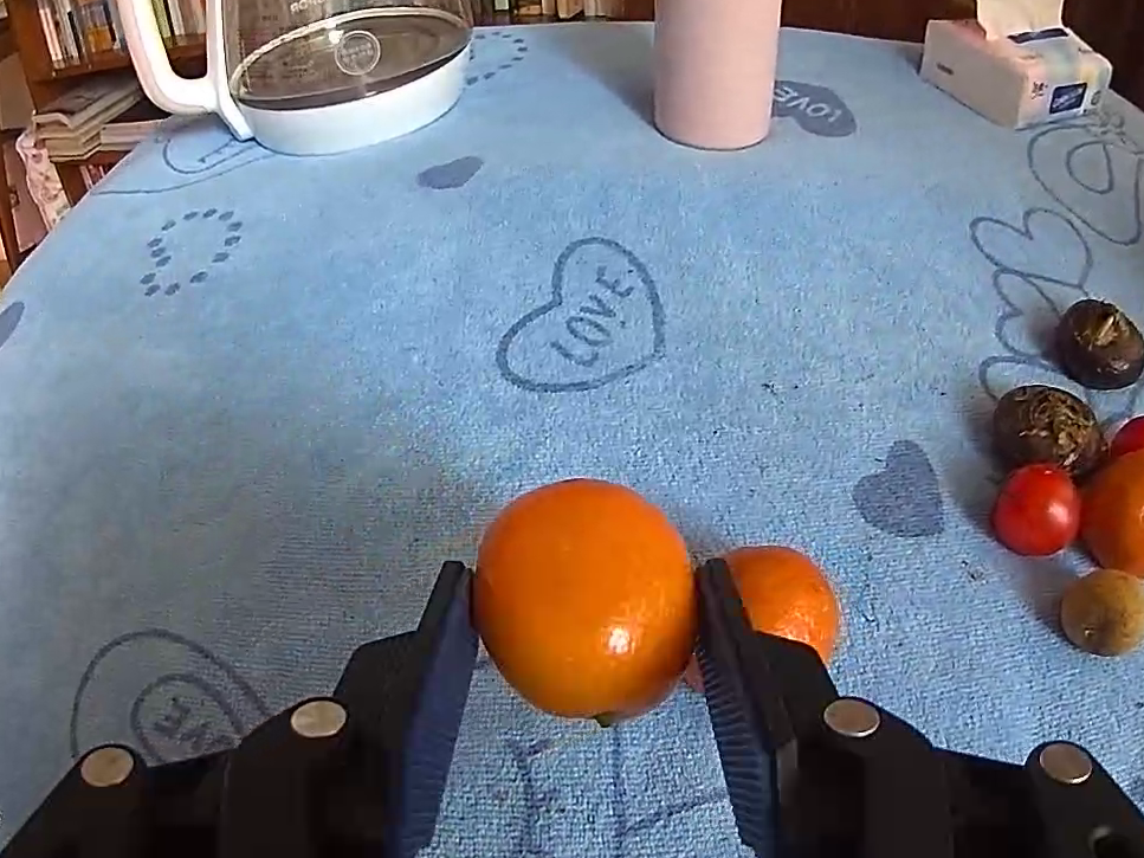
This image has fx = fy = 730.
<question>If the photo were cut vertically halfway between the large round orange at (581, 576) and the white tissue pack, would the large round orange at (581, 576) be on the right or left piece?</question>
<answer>left</answer>
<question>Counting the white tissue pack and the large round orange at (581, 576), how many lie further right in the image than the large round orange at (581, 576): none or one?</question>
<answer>one</answer>
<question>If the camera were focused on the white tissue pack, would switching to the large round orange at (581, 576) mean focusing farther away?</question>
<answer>no</answer>
